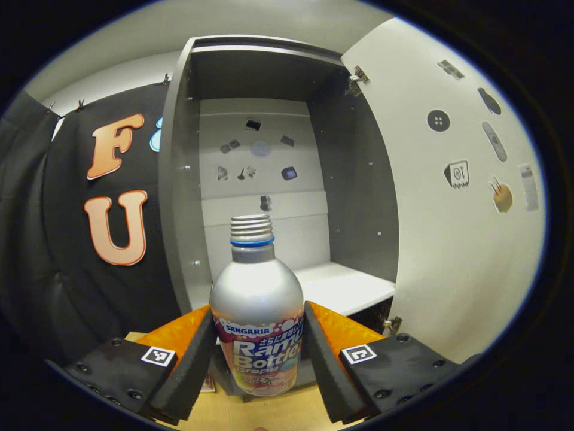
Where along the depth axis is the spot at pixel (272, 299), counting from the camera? 9.9cm
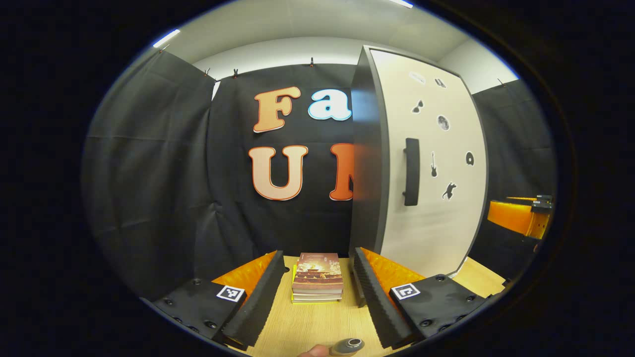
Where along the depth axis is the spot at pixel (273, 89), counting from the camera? 78.3cm
